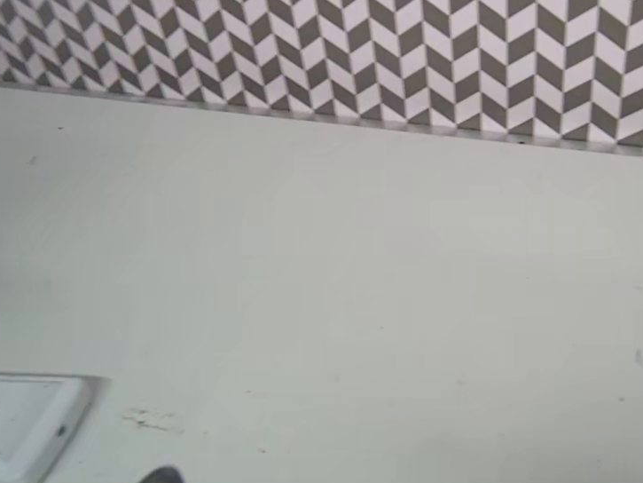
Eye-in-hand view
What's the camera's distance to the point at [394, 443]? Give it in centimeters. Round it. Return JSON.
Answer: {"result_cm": 32}
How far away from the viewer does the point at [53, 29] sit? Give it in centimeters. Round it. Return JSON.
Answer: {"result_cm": 67}
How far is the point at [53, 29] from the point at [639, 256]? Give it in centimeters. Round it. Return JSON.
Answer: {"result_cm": 60}
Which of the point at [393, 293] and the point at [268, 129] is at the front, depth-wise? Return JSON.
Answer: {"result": "point at [393, 293]"}
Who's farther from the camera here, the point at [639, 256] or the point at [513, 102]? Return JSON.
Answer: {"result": "point at [513, 102]"}
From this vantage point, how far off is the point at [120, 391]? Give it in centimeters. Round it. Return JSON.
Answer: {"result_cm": 39}
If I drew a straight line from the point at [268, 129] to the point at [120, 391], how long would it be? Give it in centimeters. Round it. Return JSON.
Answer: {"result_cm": 26}
